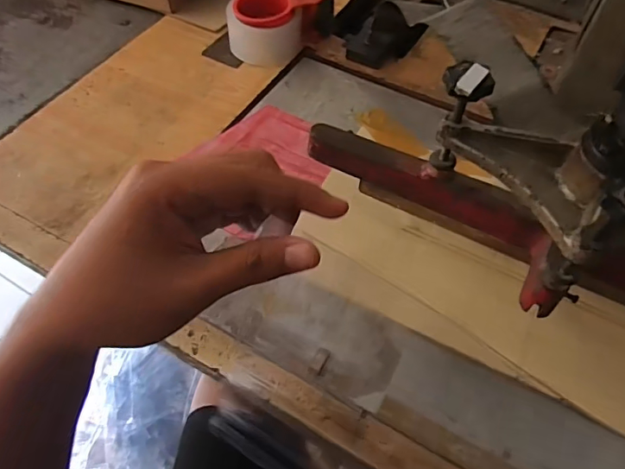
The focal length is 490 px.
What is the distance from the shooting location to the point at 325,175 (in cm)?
56.4

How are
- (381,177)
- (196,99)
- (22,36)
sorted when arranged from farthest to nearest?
(22,36), (196,99), (381,177)

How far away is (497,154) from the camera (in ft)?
1.264

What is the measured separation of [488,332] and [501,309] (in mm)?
27

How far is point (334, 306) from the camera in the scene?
0.472 metres

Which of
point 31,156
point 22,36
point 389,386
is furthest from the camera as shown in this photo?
point 22,36

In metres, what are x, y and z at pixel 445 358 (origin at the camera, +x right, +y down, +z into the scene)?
(0.123, 0.115, 0.443)

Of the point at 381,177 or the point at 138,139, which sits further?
the point at 138,139

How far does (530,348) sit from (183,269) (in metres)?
0.345

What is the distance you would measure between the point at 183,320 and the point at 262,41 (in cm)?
52.9

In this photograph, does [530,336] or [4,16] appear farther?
[4,16]

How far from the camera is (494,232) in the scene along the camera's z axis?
0.459 m

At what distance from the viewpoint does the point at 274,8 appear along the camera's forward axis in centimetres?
66.9

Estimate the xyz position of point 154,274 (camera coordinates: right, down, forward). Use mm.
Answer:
(-75, 19, 230)

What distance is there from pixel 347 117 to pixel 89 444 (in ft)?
3.436

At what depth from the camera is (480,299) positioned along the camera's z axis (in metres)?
0.472

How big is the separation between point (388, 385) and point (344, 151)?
0.734ft

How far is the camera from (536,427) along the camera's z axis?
1.316ft

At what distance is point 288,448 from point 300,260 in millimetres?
280

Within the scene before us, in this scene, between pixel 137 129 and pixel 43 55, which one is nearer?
pixel 137 129

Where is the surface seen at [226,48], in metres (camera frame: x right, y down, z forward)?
(-0.122, -0.262, 0.702)

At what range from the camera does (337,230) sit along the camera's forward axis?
50.3 centimetres

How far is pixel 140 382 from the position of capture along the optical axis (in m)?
1.263
